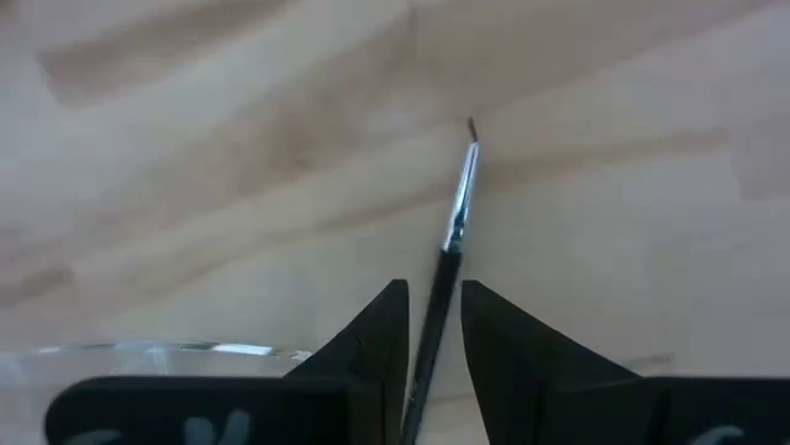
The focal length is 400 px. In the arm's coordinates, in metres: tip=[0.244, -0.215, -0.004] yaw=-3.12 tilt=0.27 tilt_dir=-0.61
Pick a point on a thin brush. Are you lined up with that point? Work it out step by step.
Thin brush: pixel (451, 235)
Spot straight below the gripper: (438, 281)
Gap right in the image ≈ 0.003 m
Gap up in the image ≈ 0.014 m
Image right, in the arm's axes = (cos(yaw), sin(yaw)) = (cos(-3.12), sin(-3.12)) = (-1.000, -0.022)
Image up, in the arm's axes = (-sin(yaw), cos(yaw)) = (0.022, -1.000)
Move = gap right · image right + gap up · image up = 0.003 · (-1.000, -0.022) + 0.014 · (0.022, -1.000) = (-0.003, -0.014) m
Goal = tip + move = (0.244, -0.215) + (-0.003, -0.014) = (0.241, -0.229) m
Distance to move = √((-0.003)² + (-0.014)²) = 0.014 m
Lined up (within 0.02 m)? 0.014 < 0.02, so yes
